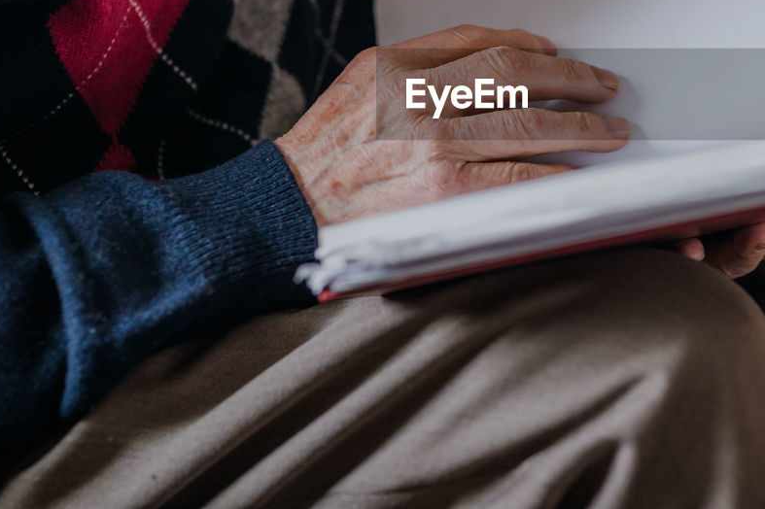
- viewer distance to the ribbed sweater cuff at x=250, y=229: 48.8 centimeters
